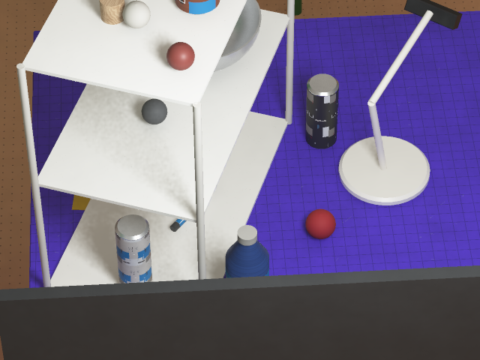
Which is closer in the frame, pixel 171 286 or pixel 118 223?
pixel 171 286

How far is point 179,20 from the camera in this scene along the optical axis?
277.3 centimetres

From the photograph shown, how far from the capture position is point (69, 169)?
290.4 cm

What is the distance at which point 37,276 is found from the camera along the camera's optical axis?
308.4 cm

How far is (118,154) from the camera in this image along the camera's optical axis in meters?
2.92

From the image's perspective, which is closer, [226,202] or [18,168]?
[226,202]

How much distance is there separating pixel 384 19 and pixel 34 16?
125.3 cm

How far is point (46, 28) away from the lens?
2763mm

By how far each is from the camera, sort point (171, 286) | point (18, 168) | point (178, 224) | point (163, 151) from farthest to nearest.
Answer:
point (18, 168) > point (178, 224) > point (163, 151) > point (171, 286)

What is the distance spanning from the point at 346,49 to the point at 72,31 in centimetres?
80.6

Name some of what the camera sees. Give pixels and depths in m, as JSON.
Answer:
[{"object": "ball", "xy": [136, 14], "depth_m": 2.733}]

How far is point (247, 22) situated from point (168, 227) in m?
0.36

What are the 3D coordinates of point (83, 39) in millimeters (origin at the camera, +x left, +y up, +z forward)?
(222, 200, 2748)

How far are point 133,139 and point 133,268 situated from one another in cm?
20.8

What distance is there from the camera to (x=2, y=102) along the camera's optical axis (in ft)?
14.13

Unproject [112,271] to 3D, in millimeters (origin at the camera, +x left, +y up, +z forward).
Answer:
(203, -147, 3081)

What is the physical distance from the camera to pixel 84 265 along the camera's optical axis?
10.142ft

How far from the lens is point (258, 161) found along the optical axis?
324.5 cm
